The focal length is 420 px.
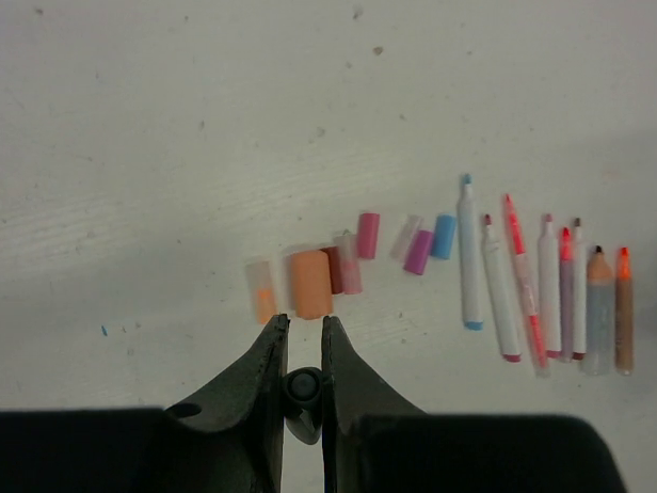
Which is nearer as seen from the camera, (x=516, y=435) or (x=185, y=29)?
(x=516, y=435)

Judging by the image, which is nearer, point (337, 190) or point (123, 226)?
point (123, 226)

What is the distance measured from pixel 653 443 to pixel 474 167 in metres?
0.30

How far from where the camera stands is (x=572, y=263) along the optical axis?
320mm

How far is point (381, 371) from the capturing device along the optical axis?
0.29 meters

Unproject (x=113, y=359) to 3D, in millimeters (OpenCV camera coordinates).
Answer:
(-127, 66, 245)

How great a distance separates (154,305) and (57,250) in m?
0.06

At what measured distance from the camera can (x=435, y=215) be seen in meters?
0.29

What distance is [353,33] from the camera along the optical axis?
0.904ft

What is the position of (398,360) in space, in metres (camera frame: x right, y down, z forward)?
(0.049, 0.080, 0.292)

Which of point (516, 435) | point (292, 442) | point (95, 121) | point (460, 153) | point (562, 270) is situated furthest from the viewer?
point (562, 270)

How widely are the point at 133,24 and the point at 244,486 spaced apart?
265 millimetres

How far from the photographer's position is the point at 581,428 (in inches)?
1.30

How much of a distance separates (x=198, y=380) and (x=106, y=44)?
0.20m

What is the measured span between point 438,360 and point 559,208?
15.3 cm

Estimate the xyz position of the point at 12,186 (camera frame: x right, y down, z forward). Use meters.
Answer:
(-0.174, -0.033, 0.230)

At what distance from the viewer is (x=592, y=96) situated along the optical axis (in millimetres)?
327

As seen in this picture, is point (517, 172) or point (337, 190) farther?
point (517, 172)

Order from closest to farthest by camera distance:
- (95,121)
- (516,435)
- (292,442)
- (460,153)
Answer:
(516,435), (95,121), (292,442), (460,153)

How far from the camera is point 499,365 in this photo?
313mm

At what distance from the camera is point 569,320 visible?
319 millimetres

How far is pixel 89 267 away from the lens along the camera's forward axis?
0.789 feet

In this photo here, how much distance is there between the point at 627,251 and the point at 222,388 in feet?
1.22
